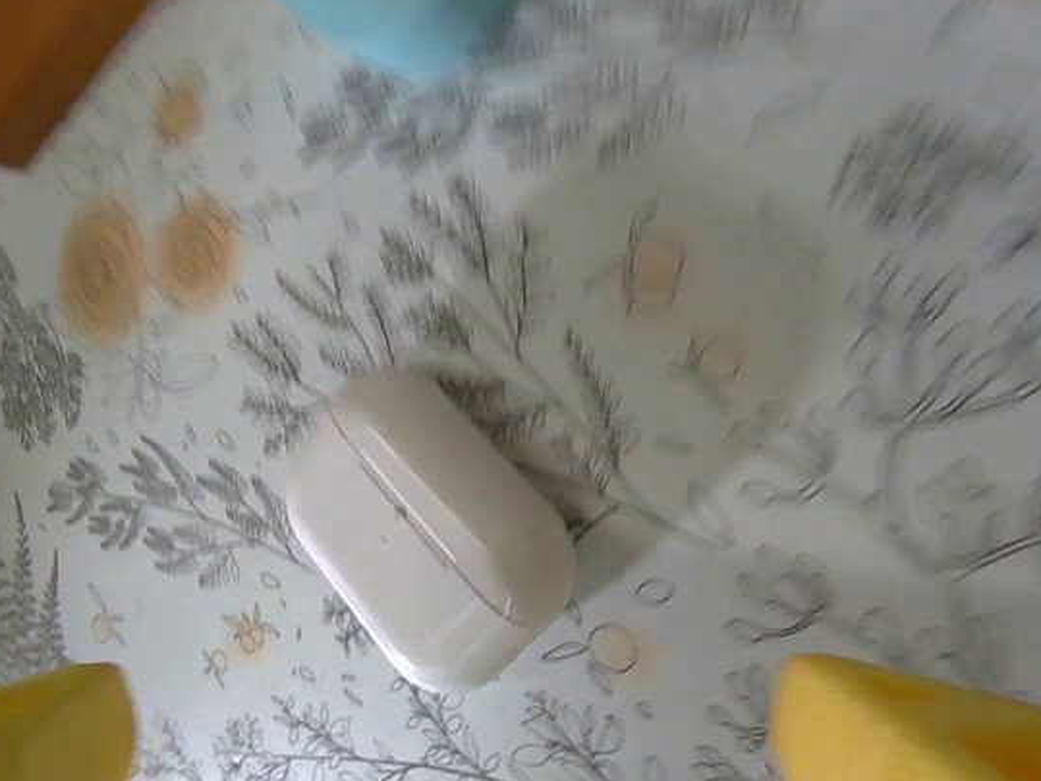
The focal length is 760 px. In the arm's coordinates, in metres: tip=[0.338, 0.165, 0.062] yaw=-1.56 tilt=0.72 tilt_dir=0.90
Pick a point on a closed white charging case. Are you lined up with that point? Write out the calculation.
Closed white charging case: pixel (431, 528)
Where the gripper would land if lowered straight down: (612, 603)
Offset right in the image ≈ -0.024 m
Offset up in the image ≈ 0.015 m
Image right, in the arm's axes = (cos(yaw), sin(yaw)) = (cos(-1.56), sin(-1.56)) = (0.011, -1.000)
Image up, in the arm's axes = (-sin(yaw), cos(yaw)) = (1.000, 0.011)
Move = offset right · image right + offset up · image up = -0.024 · (0.011, -1.000) + 0.015 · (1.000, 0.011) = (0.015, 0.024) m
New position = tip + move = (0.338, 0.165) + (0.015, 0.024) = (0.353, 0.189) m
Distance to move = √(0.015² + 0.024²) = 0.028 m
Lined up (within 0.02 m)? 0.028 ≥ 0.02, so no
